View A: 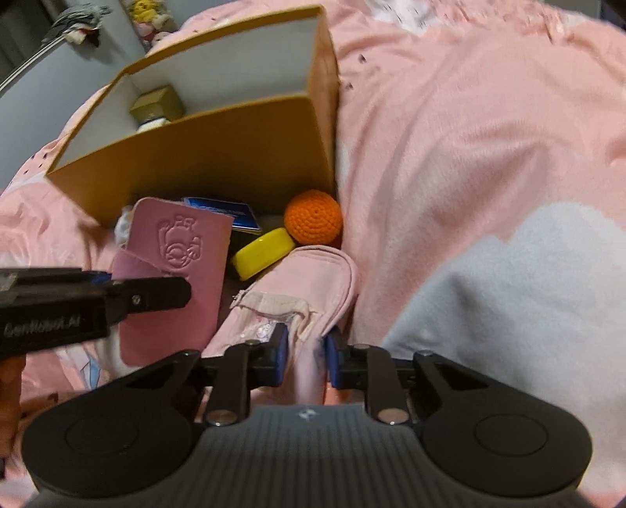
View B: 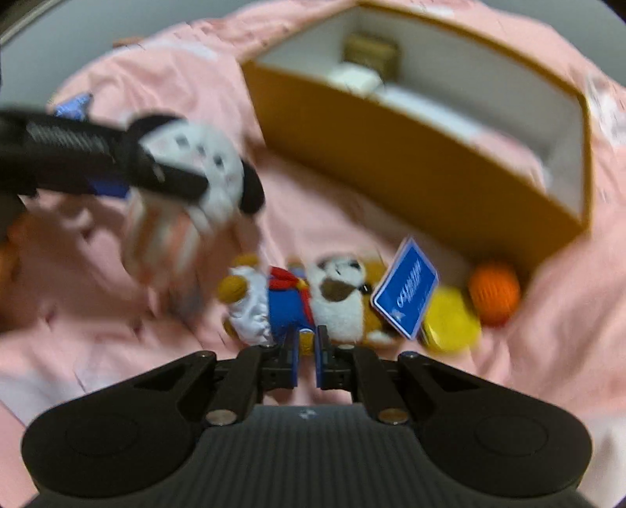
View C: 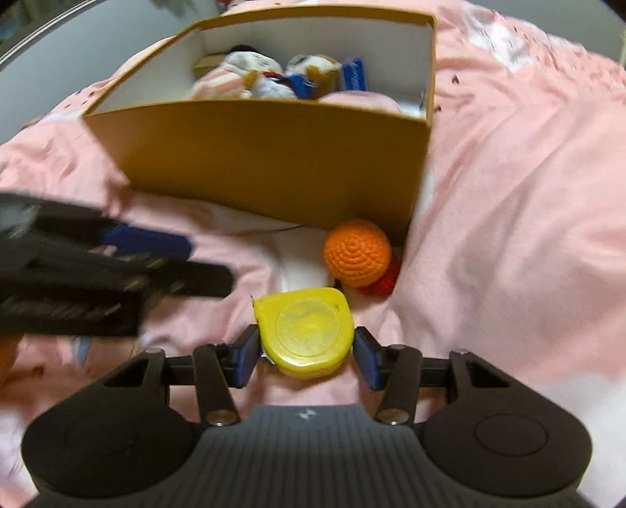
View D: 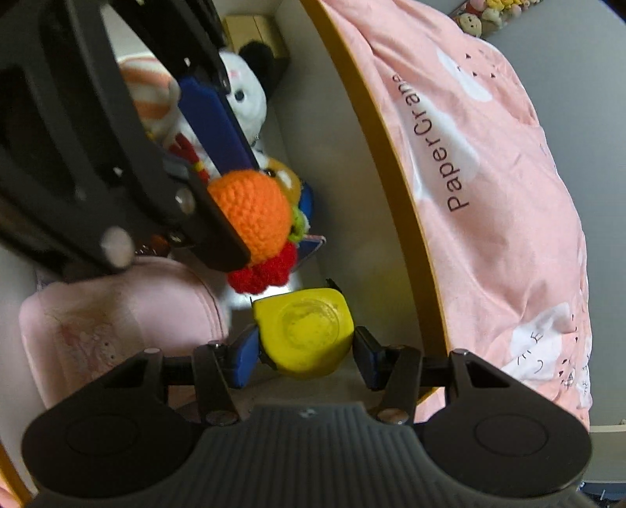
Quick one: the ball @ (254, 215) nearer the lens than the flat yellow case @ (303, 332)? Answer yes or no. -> Yes.
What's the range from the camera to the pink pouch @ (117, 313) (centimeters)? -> The pink pouch @ (117, 313) sits about 12.3 centimeters away.
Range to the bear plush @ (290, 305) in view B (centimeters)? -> Its depth is about 14.9 centimeters.
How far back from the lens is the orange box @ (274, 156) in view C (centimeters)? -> Estimated at 17.0 centimeters.
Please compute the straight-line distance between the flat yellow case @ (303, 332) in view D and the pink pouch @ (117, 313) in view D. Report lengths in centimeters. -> Best guess: 9.3 centimeters.
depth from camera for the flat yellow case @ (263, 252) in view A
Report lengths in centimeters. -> The depth is 20.4 centimeters.
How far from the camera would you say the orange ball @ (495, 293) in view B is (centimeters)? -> I'd say 18.4 centimeters.
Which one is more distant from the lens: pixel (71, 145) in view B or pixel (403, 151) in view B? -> It's pixel (403, 151) in view B.
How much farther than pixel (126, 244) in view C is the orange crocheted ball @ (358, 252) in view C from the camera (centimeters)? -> Something like 3.5 centimeters.
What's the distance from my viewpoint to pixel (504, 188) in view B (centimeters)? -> Looks like 15.0 centimeters.
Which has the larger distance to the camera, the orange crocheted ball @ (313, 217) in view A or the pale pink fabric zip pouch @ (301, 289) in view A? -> The orange crocheted ball is deeper.
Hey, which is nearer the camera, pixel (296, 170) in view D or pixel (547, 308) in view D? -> Pixel (296, 170) in view D is closer.
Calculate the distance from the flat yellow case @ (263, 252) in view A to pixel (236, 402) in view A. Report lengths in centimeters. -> Somewhere around 14.8 centimeters.
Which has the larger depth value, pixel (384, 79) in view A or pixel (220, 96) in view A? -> Pixel (220, 96) in view A.
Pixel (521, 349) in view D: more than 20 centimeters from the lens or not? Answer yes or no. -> Yes.
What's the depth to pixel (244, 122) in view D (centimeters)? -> 16.1 centimeters, roughly.
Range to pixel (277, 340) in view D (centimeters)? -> Pixel (277, 340) in view D sits about 13.3 centimeters away.
